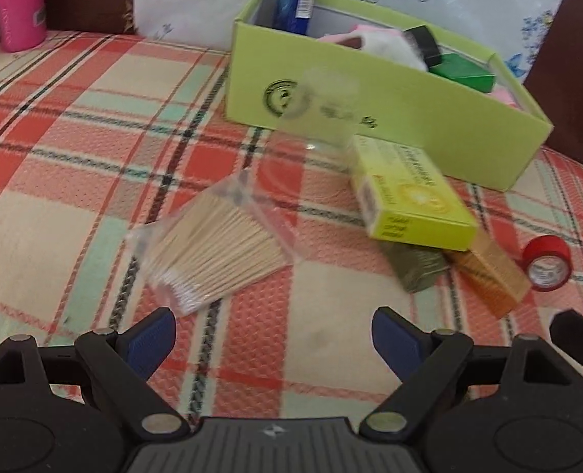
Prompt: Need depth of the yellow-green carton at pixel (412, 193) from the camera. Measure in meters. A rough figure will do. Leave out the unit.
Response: 0.23

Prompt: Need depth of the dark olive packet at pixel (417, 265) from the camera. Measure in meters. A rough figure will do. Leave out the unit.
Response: 0.23

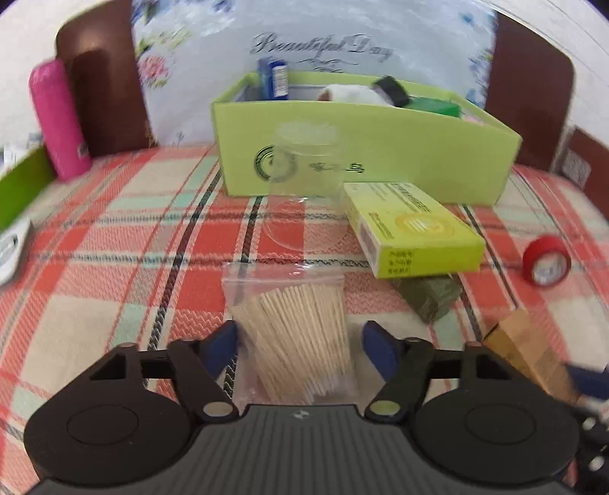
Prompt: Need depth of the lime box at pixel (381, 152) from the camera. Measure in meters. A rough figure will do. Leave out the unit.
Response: 0.22

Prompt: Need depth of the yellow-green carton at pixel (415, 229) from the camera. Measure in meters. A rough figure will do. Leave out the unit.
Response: 0.15

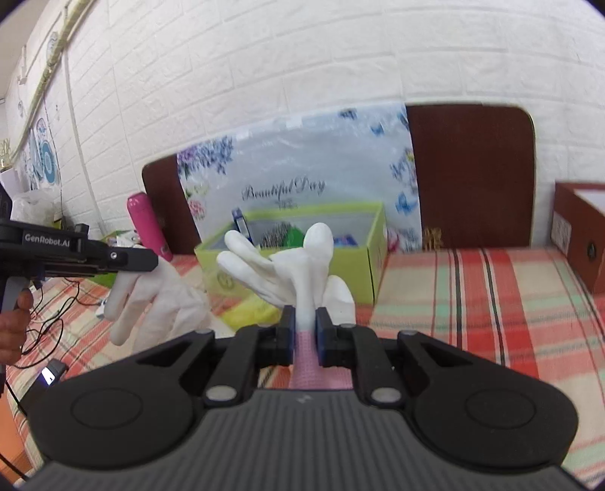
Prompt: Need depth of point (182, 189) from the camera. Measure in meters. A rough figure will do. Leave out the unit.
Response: 0.60

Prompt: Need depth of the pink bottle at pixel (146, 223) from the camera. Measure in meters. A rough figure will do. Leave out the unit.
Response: 0.63

